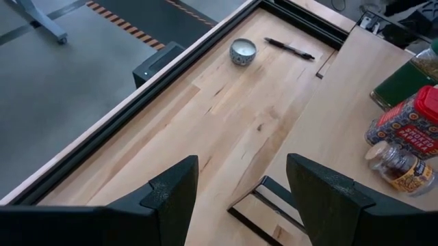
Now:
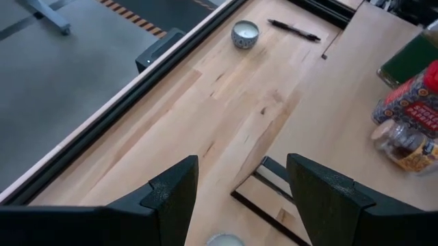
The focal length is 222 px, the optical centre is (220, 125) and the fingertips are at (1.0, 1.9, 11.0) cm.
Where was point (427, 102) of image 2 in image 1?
[417, 126]
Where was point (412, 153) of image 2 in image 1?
[405, 174]
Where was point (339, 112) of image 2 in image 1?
[335, 132]
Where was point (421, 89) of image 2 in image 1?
[412, 113]
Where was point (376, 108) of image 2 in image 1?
[369, 129]
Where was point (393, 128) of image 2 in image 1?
[386, 149]
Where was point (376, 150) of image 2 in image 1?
[370, 170]
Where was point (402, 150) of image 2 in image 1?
[395, 171]
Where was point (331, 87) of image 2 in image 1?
[327, 107]
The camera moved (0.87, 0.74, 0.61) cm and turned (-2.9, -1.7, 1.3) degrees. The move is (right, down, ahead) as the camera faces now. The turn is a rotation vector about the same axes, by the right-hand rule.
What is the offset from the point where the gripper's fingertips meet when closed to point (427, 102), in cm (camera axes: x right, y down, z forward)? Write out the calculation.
In image 1: (417, 126)
Lens distortion: small
Without the rotation = (417, 126) rotated by (2.9, 1.7, -1.3) degrees = (429, 110)
Disparity in y = 110 − 102 = 8 px, too small to triangulate
Estimated depth ≈ 22.8 cm
Right of the camera ≈ 21.5 cm
Down from the camera ≈ -2.3 cm
From the fingertips = (right, down, depth) − fingertips = (21.5, -2.3, 22.8) − (1.0, 1.9, 11.0) = (20.5, -4.2, 11.8) cm
Between the fingers? no
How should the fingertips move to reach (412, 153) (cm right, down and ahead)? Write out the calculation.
In image 1: (405, 174)
Lens distortion: small
Without the rotation = (405, 174) rotated by (2.9, 1.7, -1.3) degrees = (416, 159)
Disparity in y = 159 − 153 = 6 px, too small to triangulate
Estimated depth ≈ 23.2 cm
Right of the camera ≈ 20.3 cm
Down from the camera ≈ 3.0 cm
From the fingertips = (right, down, depth) − fingertips = (20.3, 3.0, 23.2) − (1.0, 1.9, 11.0) = (19.3, 1.1, 12.2) cm
Between the fingers? no
